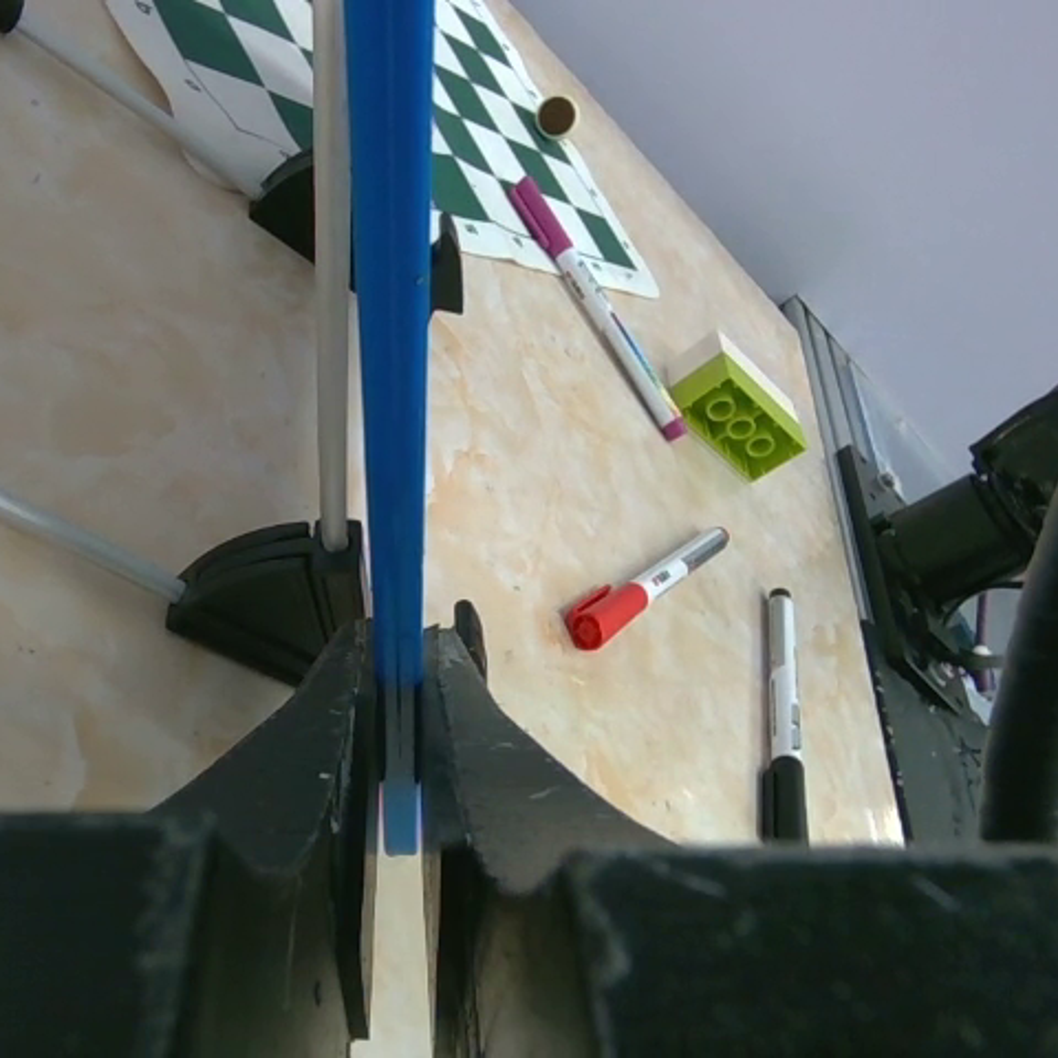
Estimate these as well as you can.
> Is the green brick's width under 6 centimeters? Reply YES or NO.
YES
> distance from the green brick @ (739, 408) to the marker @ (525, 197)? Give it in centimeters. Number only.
14.3
